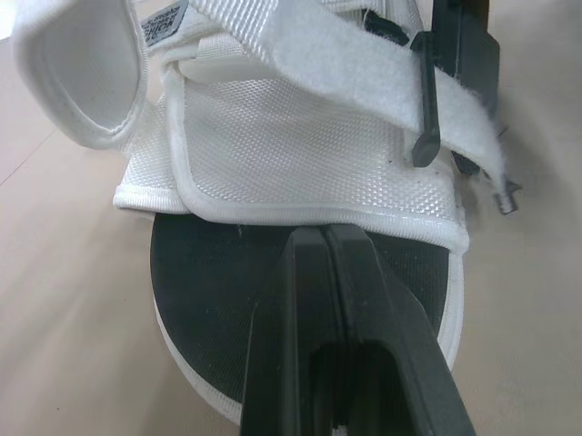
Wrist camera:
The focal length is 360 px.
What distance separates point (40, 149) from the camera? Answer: approximately 197 mm
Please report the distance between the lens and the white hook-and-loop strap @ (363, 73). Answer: approximately 78 mm
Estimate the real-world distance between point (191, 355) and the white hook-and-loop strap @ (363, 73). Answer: approximately 86 mm
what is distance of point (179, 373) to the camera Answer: approximately 95 mm
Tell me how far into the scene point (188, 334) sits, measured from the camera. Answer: approximately 105 mm
